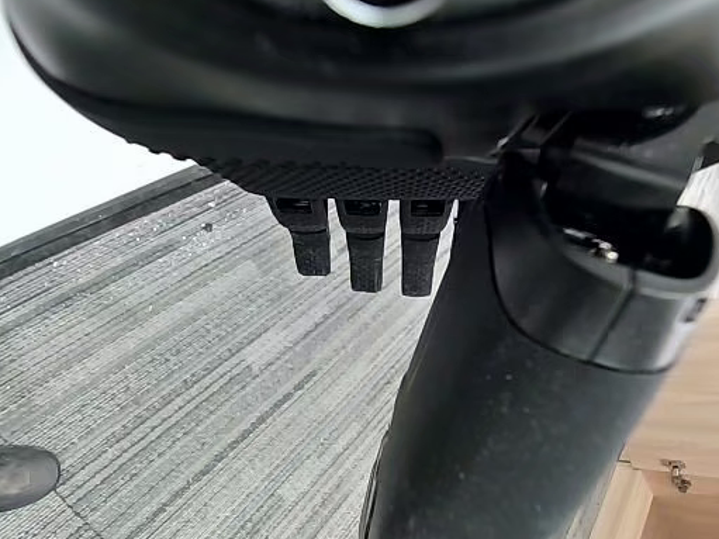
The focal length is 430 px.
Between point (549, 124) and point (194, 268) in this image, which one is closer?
point (549, 124)

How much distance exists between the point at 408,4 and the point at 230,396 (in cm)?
62.5

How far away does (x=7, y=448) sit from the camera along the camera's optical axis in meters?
0.496

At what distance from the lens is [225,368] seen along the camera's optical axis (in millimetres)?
614

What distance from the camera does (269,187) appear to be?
0.088 meters

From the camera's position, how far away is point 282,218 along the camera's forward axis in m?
0.132

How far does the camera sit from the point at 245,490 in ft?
1.958

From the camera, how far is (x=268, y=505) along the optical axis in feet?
1.992

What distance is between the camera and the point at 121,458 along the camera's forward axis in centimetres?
54.3

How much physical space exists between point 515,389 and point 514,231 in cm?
2.5

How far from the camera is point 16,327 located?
0.523 meters

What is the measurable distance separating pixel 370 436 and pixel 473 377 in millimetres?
690

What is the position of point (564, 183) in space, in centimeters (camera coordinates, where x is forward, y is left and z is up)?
(5.9, -2.9, 1.2)

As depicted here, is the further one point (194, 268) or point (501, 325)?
point (194, 268)

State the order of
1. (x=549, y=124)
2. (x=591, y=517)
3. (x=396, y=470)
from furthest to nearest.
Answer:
1. (x=591, y=517)
2. (x=396, y=470)
3. (x=549, y=124)

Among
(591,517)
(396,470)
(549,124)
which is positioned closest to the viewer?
(549,124)

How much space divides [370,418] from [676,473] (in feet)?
3.076

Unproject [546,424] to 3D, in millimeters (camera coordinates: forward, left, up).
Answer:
(63, -29, -24)

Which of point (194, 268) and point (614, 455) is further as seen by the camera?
point (194, 268)

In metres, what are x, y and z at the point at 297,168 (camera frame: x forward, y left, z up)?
(0.081, 0.011, 0.019)

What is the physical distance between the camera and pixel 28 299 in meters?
0.531

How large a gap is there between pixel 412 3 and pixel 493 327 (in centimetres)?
4.4
